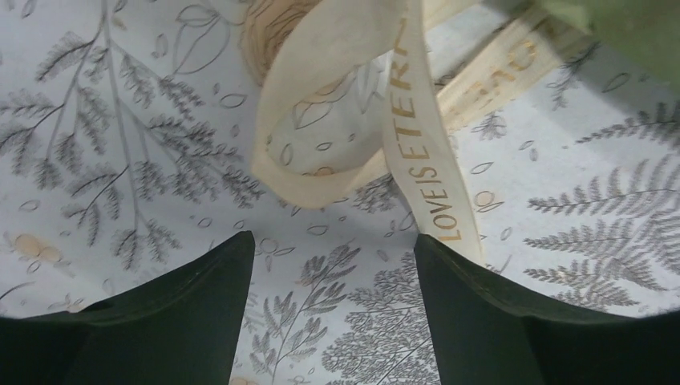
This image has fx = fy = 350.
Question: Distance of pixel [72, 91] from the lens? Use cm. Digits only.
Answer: 12.5

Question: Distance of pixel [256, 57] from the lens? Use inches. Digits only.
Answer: 4.6

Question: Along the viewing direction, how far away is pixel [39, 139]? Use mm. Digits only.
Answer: 135

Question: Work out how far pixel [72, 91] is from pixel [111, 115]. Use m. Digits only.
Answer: 0.015

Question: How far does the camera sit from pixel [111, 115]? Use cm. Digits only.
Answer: 12.9

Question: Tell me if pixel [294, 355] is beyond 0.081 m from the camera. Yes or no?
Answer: Yes.

